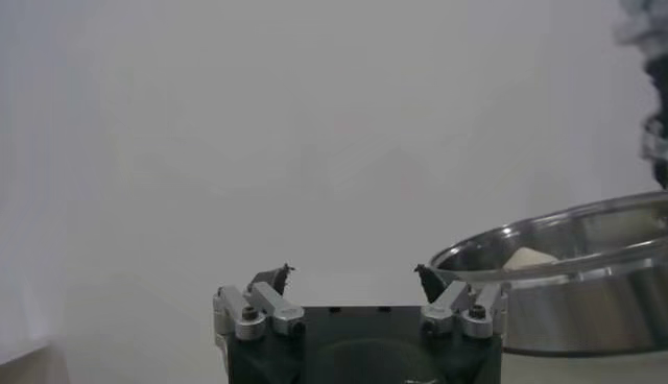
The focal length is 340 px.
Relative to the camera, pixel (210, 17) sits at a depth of 21.5 inches.
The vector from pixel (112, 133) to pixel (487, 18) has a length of 24.6 inches.
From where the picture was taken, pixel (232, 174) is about 22.0 inches away.
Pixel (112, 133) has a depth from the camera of 22.4 inches.
